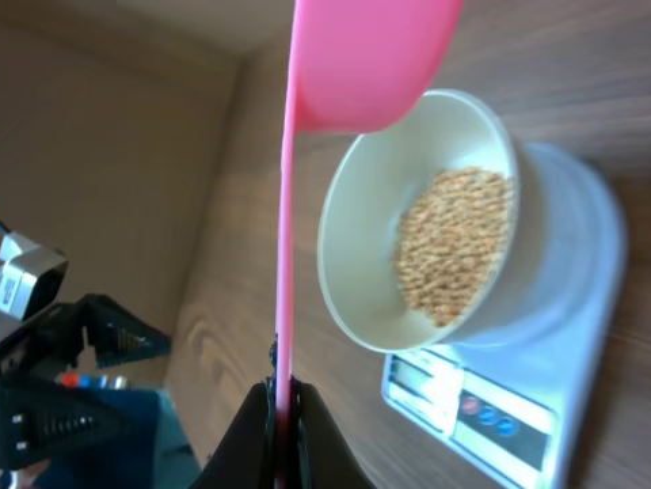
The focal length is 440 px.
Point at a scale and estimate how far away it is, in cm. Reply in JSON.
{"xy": [494, 389], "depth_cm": 28.5}
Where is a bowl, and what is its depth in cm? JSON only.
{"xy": [450, 136], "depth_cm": 30.5}
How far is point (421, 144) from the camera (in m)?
0.322
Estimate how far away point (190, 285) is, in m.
1.017
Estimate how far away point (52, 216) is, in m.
0.907
